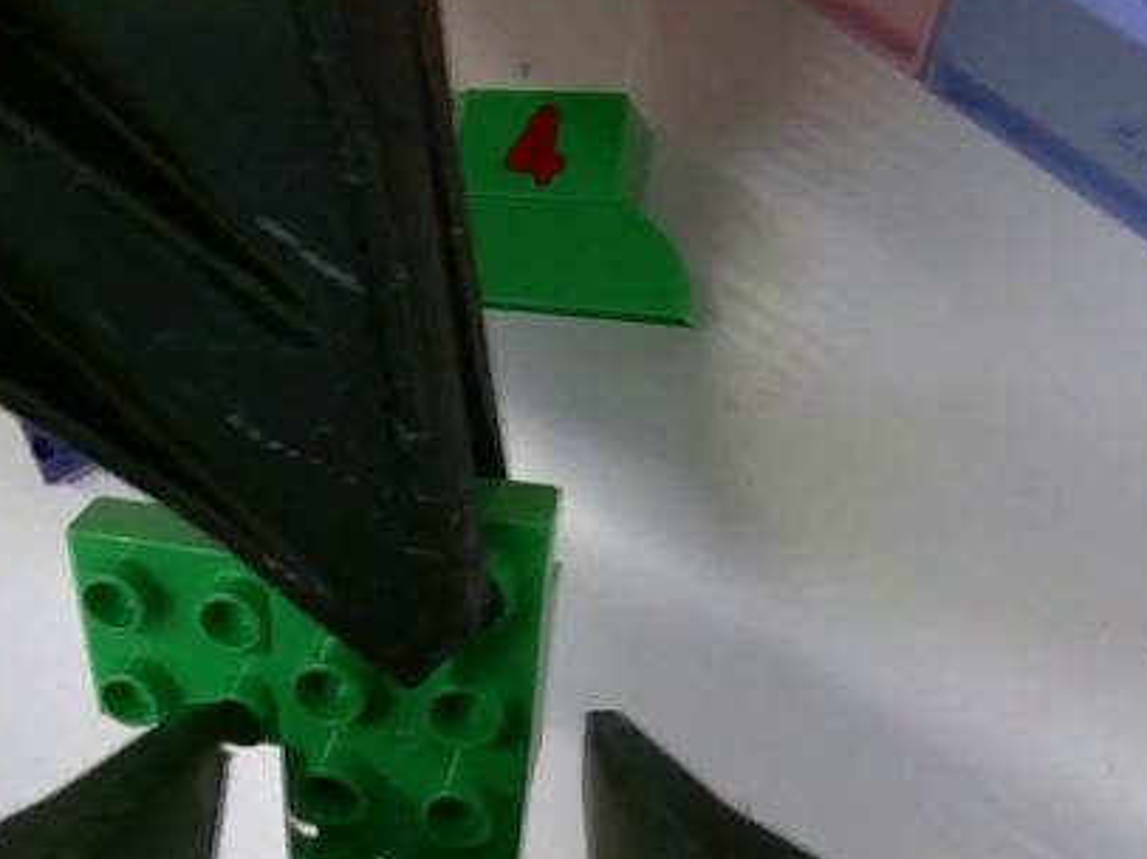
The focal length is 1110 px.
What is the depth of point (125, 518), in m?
0.13
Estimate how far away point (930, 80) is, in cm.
20.5
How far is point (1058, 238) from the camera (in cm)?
20.6
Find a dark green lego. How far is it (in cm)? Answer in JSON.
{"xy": [408, 781], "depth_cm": 13.5}
